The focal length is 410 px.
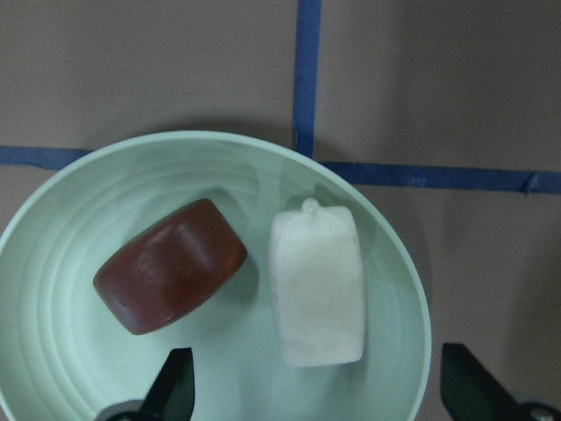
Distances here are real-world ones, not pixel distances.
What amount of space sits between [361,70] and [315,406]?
0.544 ft

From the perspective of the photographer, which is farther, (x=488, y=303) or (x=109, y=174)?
(x=488, y=303)

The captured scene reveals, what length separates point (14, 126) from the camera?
18.2cm

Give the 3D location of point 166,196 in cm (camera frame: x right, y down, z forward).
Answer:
(-5.2, -0.7, 18.2)

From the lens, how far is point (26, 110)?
180 millimetres

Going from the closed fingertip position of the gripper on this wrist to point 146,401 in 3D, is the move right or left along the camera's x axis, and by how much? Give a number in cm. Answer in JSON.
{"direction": "left", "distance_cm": 5.0}

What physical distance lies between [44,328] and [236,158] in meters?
0.123

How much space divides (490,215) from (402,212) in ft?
0.135

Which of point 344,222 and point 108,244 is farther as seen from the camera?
point 108,244

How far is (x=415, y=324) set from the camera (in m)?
0.178

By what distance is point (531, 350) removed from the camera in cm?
20.8

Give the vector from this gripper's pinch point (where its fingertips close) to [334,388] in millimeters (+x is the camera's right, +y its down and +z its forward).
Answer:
(14, 32, 46)

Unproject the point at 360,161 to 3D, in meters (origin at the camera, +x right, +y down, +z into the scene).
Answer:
(0.035, -0.023, 0.184)

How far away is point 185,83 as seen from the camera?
0.579ft

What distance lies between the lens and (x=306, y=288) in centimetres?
15.2

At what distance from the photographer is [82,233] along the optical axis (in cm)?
18.2

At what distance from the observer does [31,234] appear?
0.171 meters

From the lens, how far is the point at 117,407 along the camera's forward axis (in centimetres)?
19.7

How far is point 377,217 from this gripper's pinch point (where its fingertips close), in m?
0.061

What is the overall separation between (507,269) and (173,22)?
0.623ft

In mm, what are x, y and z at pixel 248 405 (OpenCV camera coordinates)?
(-18, 100, 211)

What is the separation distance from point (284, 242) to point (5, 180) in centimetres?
13.7

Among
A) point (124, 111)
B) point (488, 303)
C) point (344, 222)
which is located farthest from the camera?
point (488, 303)

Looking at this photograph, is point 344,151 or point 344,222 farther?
point 344,151

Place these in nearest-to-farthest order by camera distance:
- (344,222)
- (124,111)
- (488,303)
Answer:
(344,222), (124,111), (488,303)

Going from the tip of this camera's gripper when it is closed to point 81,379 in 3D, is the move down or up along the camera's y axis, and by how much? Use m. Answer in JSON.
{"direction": "down", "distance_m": 0.026}

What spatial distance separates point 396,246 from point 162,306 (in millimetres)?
96
